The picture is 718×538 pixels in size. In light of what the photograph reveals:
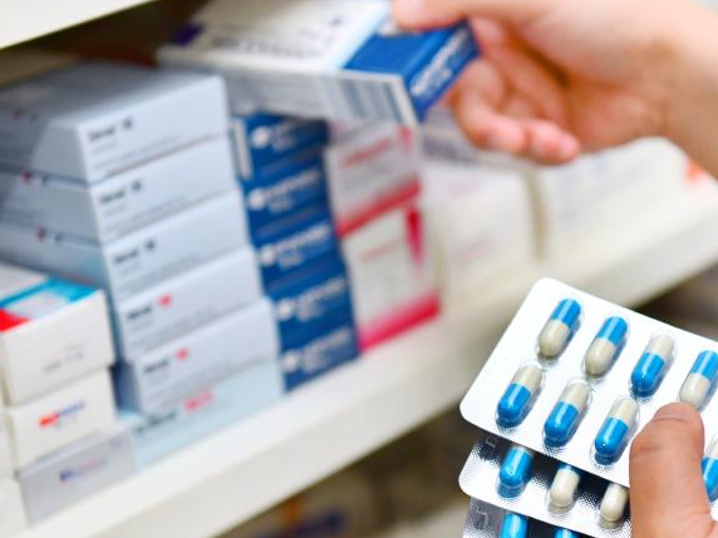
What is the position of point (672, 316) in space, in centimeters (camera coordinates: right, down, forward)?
(30, 5, 149)

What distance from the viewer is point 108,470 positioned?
86 cm

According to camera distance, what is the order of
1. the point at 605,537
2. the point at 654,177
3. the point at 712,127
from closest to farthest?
the point at 605,537
the point at 712,127
the point at 654,177

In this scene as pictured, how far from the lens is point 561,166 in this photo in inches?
40.3

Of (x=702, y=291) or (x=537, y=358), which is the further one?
(x=702, y=291)

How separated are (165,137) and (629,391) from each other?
1.02ft

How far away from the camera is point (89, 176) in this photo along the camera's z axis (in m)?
0.82

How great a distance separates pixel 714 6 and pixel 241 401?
0.52 meters

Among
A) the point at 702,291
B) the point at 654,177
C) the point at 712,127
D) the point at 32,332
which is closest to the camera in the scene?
the point at 32,332

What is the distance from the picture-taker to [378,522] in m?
1.36

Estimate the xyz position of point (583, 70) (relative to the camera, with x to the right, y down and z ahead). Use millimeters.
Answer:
(146, -129, 1006)

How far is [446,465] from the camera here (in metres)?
1.37

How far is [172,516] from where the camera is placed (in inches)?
33.5

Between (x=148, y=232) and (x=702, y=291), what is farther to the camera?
(x=702, y=291)

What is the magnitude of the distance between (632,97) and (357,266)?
0.69 ft

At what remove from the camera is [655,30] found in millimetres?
969

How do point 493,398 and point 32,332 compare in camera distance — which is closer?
point 493,398

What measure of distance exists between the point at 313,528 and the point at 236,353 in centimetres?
40

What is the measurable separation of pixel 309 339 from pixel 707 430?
347 millimetres

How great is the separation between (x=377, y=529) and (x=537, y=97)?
473 millimetres

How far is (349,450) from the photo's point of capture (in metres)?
0.94

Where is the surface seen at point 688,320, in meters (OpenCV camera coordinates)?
(0.31, 0.05, 1.47)

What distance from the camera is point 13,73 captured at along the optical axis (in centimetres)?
91
